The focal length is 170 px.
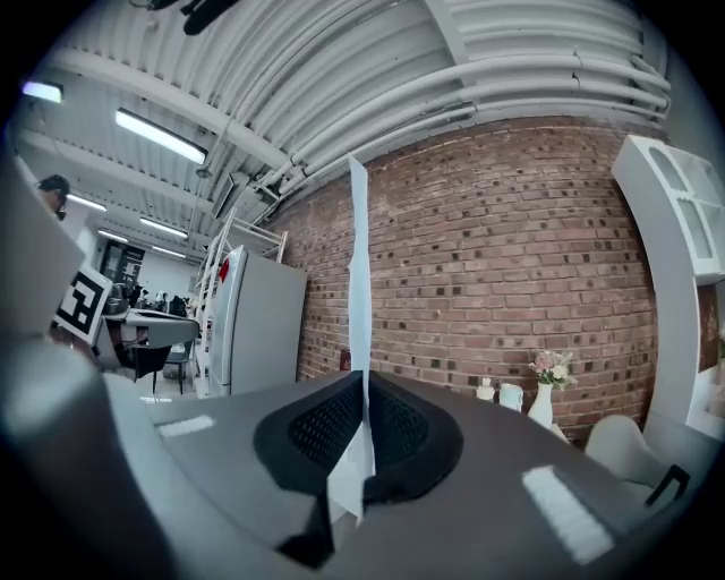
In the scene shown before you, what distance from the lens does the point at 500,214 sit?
2.230ft

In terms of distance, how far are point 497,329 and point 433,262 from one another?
0.44 metres

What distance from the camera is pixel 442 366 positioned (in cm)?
70.9

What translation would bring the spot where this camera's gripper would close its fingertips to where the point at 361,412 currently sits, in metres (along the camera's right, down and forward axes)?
(0.004, 0.032, -0.007)

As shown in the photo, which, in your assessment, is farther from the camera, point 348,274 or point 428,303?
point 348,274

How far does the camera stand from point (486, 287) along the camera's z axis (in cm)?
67.4

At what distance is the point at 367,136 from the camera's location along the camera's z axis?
103.2 cm

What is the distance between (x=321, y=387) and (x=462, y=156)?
1.31 m

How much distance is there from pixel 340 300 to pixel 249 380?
778 mm

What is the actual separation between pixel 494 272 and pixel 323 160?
1.53m

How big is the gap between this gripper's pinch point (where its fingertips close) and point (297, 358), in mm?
1405

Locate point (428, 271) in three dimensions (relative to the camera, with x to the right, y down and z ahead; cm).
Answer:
(32.1, -7.9, 84.5)

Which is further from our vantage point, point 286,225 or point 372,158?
point 286,225

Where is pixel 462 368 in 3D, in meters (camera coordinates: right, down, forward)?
(0.428, 0.365, 0.658)

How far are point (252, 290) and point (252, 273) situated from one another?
104 millimetres

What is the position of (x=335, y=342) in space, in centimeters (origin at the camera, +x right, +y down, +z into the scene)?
(-20.2, 37.2, 109.2)

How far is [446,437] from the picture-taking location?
4.3 cm

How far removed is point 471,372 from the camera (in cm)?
63.2

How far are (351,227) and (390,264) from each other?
47.5cm

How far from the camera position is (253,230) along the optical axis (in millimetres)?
1474

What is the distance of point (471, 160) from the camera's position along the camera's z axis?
2.623 ft

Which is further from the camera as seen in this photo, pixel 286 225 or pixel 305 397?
pixel 286 225

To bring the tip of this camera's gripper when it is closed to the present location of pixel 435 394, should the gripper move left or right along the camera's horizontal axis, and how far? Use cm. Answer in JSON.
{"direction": "right", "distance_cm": 4.2}

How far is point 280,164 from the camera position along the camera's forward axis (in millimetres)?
1517

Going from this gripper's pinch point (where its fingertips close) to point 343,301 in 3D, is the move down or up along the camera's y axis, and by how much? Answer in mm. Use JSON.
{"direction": "down", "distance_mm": 48}

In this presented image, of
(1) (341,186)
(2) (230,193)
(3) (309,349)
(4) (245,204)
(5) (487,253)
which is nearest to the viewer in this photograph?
(5) (487,253)

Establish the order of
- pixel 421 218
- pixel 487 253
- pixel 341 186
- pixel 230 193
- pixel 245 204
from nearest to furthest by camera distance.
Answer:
pixel 487 253
pixel 421 218
pixel 341 186
pixel 230 193
pixel 245 204
